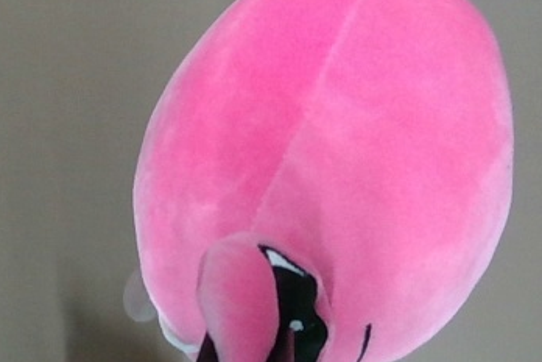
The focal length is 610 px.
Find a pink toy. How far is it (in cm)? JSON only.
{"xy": [332, 130], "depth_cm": 17.8}
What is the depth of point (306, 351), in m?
0.15
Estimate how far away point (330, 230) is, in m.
0.17
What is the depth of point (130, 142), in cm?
53.1
